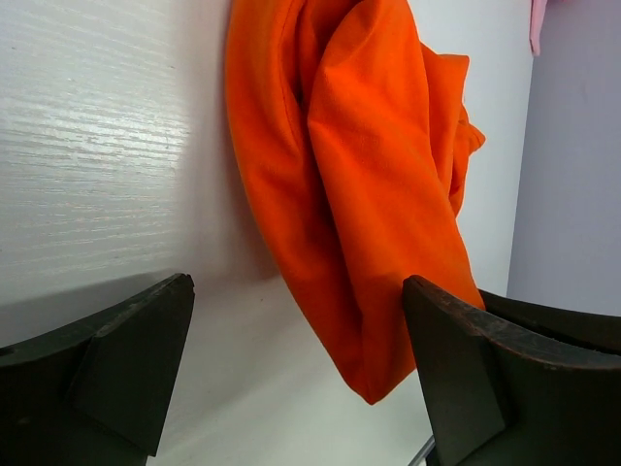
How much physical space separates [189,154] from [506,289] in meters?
0.67

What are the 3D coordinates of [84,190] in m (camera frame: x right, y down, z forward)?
(-0.076, -0.016, 0.125)

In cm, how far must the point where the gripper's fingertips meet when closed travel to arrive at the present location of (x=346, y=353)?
3.5

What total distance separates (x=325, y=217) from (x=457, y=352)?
8.2 cm

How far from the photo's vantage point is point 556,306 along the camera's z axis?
2.224 feet

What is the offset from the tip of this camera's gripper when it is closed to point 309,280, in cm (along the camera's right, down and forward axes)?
(0.4, 0.0, 0.3)

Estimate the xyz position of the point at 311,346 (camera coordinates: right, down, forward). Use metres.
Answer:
(-0.001, 0.067, 0.236)

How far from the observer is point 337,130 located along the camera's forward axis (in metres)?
0.15

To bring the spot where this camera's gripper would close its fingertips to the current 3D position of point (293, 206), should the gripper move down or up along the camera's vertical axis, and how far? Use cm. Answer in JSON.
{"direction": "up", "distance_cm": 2.9}

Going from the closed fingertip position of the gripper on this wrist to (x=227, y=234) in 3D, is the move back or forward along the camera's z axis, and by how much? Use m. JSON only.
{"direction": "forward", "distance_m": 0.025}

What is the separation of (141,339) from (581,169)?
2.458ft

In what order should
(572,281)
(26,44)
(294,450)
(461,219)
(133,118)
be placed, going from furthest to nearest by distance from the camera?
(572,281) > (461,219) > (294,450) > (133,118) > (26,44)

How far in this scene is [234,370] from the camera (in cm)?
18.7

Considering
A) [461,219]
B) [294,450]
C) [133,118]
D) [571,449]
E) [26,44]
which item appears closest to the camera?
[571,449]

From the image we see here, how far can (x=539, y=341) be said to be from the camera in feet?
0.27

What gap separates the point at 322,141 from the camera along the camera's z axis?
14.9cm

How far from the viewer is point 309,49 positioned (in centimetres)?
15.5

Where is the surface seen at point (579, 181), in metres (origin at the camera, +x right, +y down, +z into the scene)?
(0.456, -0.098, 0.642)

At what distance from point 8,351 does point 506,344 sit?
0.328 feet

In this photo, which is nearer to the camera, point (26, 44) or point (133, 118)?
point (26, 44)

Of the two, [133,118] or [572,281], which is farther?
[572,281]

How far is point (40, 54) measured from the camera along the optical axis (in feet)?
0.36

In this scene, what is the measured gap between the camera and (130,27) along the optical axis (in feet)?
0.42

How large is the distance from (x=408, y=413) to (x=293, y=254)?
0.970 ft

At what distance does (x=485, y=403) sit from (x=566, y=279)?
718 millimetres

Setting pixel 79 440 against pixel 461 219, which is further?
pixel 461 219

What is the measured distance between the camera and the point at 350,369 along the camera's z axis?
150 millimetres
